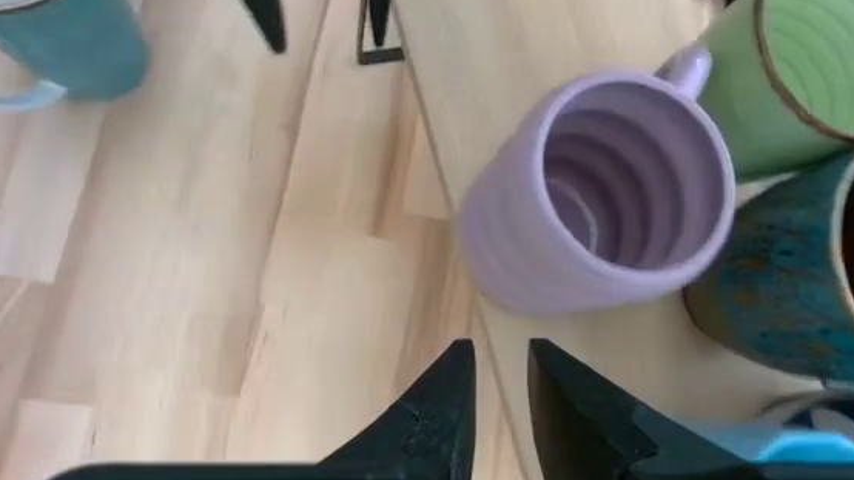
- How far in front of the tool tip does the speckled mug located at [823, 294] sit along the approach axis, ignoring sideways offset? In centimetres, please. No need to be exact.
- 7cm
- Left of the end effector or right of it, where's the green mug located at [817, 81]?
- right
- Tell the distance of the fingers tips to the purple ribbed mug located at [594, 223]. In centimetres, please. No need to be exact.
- 16cm
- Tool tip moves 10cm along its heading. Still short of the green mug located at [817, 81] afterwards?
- yes
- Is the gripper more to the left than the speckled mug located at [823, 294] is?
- yes
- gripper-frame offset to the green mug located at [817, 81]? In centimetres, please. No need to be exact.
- right: 14cm / up: 6cm / forward: 13cm
